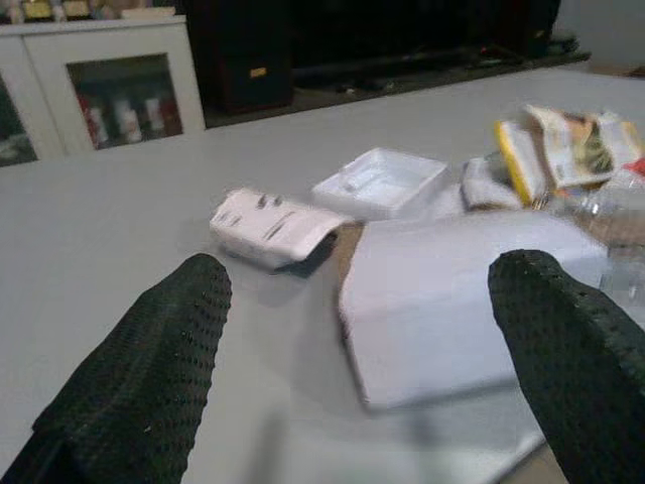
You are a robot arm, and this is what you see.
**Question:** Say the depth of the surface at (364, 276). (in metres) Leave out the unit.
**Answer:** 0.239

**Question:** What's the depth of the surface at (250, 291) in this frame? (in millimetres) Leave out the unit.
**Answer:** 319

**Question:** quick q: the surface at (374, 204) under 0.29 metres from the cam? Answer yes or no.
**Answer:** no

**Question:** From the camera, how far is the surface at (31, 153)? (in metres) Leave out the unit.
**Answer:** 0.927

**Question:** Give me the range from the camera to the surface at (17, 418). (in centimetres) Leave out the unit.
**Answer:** 23.0

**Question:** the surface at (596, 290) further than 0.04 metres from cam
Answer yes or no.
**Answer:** yes

